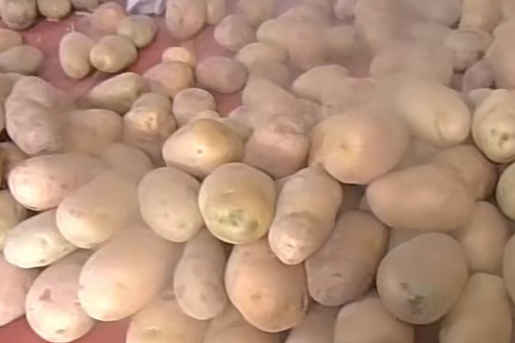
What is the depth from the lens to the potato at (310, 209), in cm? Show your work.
Edges: (320, 167), (287, 264)
Real span parallel to the image plane ≈ 7.4 cm
Span in pixels = √((320 - 287)² + (264 - 167)²) = 102 px
Focal length ≈ 590 px
Distance from the camera = focal length · real span / span in pixels = 590 · 7.4 / 102 = 42.8 cm
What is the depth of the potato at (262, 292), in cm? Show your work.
Edges: (265, 240), (265, 332)
Real span parallel to the image plane ≈ 6.8 cm
Span in pixels = 332 - 240 = 92 px
Distance from the camera = focal length · real span / span in pixels = 590 · 6.8 / 92 = 43.6 cm
